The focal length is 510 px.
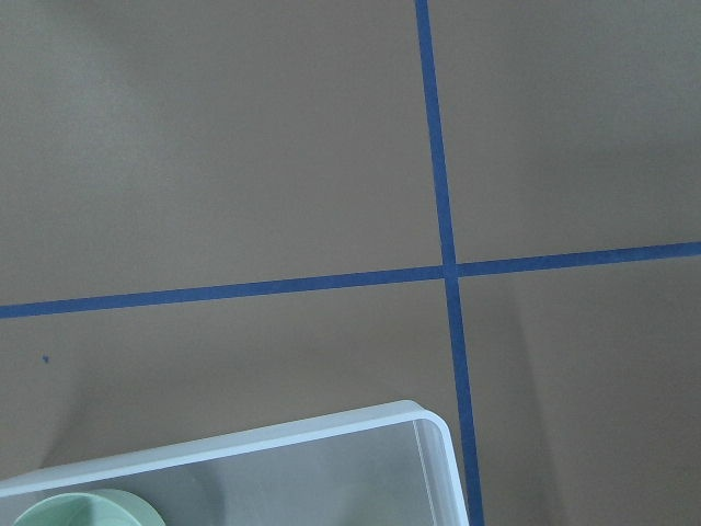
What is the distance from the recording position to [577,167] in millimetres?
377

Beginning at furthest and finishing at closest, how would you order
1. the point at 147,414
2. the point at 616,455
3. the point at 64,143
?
the point at 64,143 > the point at 147,414 > the point at 616,455

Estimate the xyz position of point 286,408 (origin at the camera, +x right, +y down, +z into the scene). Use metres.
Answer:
(-0.048, 0.105, 0.375)

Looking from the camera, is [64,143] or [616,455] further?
[64,143]

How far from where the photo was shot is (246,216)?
1.283 ft

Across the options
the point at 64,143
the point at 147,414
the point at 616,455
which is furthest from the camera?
the point at 64,143

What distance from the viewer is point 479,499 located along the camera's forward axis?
1.178ft

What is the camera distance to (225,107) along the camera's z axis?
0.401m

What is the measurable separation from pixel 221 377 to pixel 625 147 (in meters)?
0.345

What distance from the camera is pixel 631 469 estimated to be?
0.353m

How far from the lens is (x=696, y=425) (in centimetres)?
35.3

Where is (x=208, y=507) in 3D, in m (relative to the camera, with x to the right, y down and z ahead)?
(-0.103, 0.176, 0.369)

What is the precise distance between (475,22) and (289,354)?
11.48 inches

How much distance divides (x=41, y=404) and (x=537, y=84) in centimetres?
44.8

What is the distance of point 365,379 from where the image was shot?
372mm

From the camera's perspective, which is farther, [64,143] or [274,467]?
[64,143]

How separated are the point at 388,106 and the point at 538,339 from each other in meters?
0.206

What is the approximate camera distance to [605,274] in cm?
36.8

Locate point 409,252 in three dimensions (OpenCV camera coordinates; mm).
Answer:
(43, -10, 380)

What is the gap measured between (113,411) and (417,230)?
0.266m

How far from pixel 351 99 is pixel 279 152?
2.72 inches

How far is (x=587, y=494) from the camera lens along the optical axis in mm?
354
